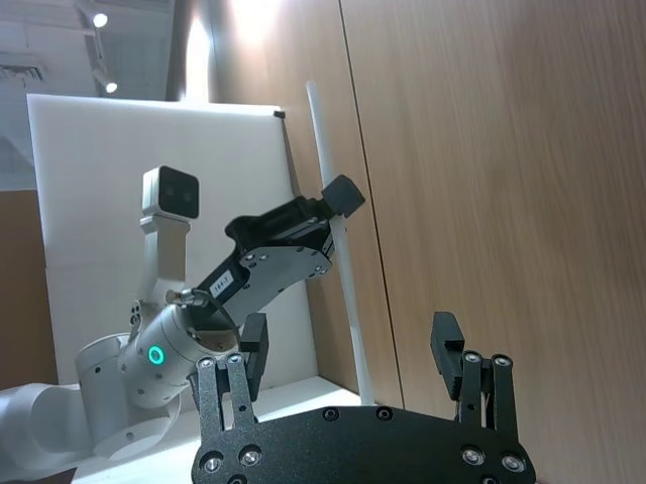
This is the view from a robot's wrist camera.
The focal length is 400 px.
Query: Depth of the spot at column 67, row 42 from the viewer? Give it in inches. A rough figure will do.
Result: Around 121 inches
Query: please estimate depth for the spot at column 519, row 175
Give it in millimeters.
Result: Around 368 millimeters
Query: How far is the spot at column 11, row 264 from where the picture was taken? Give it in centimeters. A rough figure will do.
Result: Around 75 centimeters
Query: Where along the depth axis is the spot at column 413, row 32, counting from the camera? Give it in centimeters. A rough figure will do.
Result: Around 47 centimeters
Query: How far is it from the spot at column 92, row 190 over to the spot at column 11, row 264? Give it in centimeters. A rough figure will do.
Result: Around 20 centimeters
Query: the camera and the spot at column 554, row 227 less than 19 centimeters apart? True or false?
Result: False
